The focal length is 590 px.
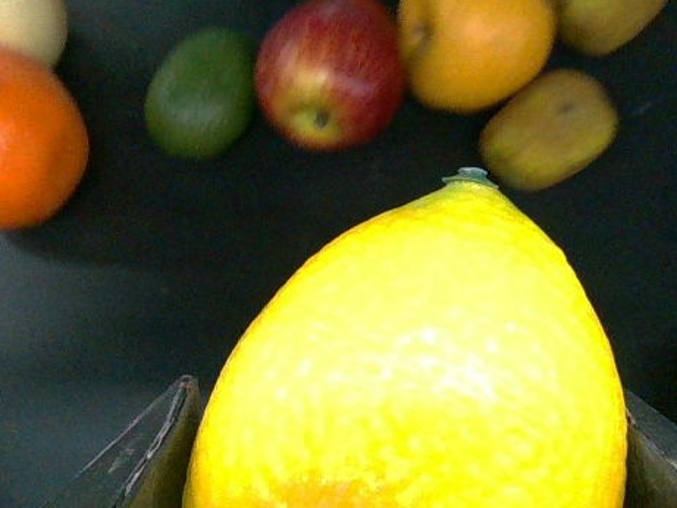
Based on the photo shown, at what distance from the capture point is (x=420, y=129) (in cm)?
36.2

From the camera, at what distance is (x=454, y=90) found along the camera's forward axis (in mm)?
331

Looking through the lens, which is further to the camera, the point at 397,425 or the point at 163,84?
the point at 163,84

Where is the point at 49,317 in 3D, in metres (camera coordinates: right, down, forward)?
(-0.166, 0.037, 0.333)

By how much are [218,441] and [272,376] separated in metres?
0.01

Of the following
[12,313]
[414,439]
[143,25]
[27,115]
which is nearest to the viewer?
[414,439]

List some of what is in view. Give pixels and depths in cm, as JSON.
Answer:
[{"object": "lemon", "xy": [413, 408], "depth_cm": 6.8}]

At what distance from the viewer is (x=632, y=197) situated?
344 millimetres

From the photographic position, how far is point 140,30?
0.40 meters

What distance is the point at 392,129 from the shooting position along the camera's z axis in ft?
1.19

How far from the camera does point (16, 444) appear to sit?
309 millimetres

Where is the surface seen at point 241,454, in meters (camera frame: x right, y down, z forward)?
(-0.012, 0.025, 0.072)

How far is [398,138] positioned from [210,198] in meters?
0.12

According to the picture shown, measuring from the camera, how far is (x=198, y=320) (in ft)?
1.08

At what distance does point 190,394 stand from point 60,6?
0.34 metres

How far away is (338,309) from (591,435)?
36 millimetres

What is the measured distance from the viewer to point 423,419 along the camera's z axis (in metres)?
0.07
